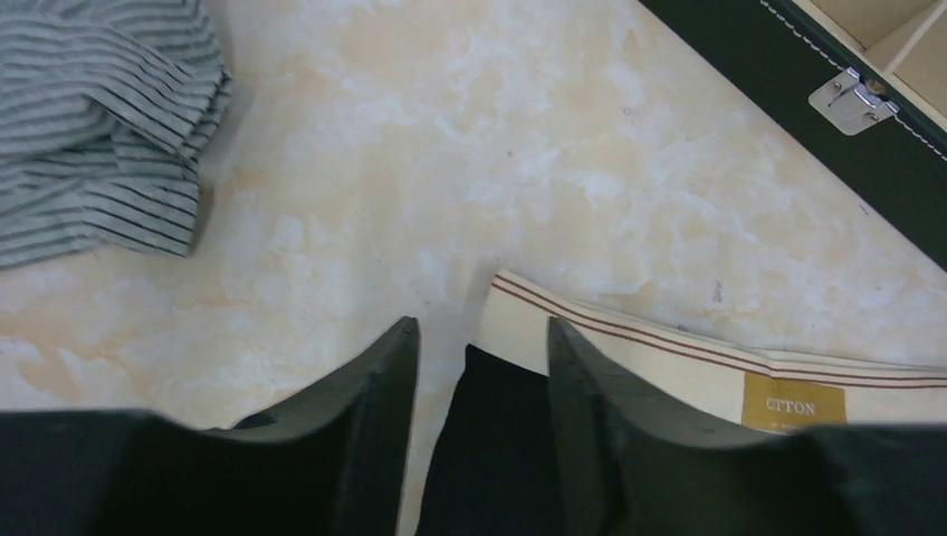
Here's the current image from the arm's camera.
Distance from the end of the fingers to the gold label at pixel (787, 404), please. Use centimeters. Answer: 16.0
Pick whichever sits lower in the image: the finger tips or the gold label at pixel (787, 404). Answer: the gold label at pixel (787, 404)
